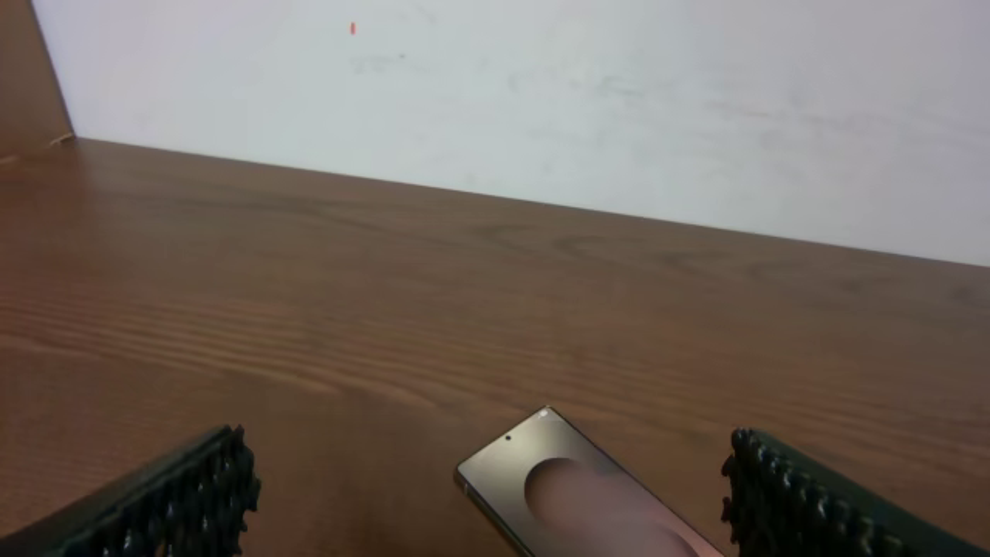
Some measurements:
gripper has to go left to reach the phone? True or false? -> False.
fingertips to the phone, forward component along the approach axis only in mm? -> 112
For the tool to point directly at the phone, does it move up or down in the camera picture? -> down
